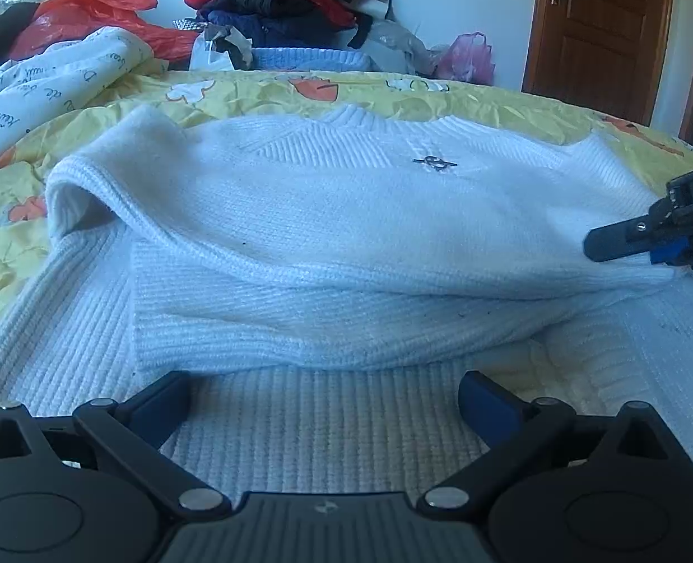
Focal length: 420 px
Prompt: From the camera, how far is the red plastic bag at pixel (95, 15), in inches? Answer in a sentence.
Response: The range from the camera to the red plastic bag at pixel (95, 15) is 25.1 in.

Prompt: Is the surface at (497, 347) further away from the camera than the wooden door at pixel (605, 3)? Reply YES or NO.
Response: NO

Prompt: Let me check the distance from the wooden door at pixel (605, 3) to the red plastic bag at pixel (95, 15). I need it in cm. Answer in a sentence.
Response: The distance of the wooden door at pixel (605, 3) from the red plastic bag at pixel (95, 15) is about 242.0 cm.

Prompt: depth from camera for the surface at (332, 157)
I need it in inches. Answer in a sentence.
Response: The estimated depth of the surface at (332, 157) from the camera is 12.0 in.

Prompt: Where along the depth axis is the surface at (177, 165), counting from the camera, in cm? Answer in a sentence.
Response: Along the camera's viewing axis, the surface at (177, 165) is 22.9 cm out.

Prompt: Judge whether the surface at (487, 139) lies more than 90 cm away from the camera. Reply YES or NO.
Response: NO

